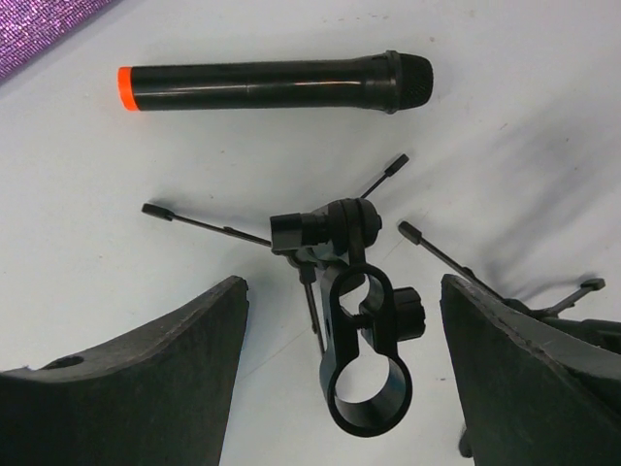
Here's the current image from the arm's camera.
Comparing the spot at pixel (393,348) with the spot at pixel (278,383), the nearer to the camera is the spot at pixel (393,348).
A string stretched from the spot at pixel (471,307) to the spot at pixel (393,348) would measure 3.2 cm.
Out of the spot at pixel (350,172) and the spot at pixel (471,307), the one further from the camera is the spot at pixel (350,172).
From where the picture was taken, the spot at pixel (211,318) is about 11.0 cm away.
